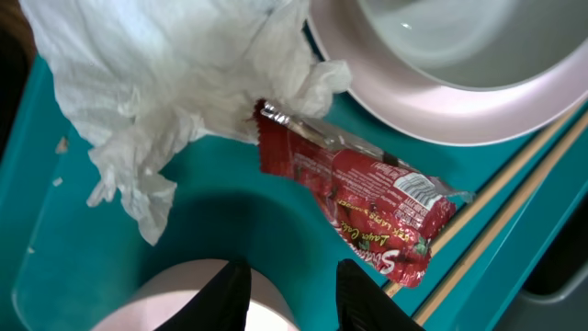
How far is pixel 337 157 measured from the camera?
135 mm

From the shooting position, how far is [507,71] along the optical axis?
0.434 ft

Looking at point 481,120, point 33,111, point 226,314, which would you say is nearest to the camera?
point 226,314

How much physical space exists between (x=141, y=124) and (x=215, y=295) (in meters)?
0.070

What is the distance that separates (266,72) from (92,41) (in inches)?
2.76

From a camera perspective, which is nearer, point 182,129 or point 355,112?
point 182,129

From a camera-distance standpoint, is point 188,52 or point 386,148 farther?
point 386,148

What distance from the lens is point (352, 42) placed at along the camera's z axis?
0.145 metres

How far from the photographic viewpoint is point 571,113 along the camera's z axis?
7.15 inches

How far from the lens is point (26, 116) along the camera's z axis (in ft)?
0.455

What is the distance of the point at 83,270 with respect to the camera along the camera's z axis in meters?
0.174

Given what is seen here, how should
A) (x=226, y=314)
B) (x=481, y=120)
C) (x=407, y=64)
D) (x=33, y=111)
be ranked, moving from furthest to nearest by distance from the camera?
(x=481, y=120), (x=33, y=111), (x=407, y=64), (x=226, y=314)

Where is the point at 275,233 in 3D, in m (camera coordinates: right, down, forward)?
(-0.012, 0.040, 0.181)

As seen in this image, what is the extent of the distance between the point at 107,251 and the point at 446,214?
202 mm

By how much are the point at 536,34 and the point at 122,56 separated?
185 mm

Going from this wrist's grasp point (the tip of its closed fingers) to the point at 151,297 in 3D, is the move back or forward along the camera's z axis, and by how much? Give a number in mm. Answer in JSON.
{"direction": "forward", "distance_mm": 36}

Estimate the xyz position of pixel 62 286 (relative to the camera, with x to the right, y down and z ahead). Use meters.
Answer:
(-0.137, 0.071, 0.174)

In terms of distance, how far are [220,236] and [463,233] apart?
0.515 ft

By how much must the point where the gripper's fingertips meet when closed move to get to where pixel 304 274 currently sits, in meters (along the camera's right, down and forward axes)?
(0.007, 0.035, 0.095)

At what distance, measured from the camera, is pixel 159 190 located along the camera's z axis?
5.42 inches

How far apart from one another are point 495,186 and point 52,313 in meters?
0.283

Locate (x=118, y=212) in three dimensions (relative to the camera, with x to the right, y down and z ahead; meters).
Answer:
(-0.100, 0.026, 0.168)

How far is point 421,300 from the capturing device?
0.205 meters

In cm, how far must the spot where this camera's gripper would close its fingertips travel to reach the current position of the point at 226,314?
3.1

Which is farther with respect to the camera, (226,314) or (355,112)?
(355,112)

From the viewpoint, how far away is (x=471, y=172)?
0.611ft

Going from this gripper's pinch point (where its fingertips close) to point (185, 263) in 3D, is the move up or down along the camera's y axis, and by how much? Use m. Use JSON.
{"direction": "down", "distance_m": 0.023}
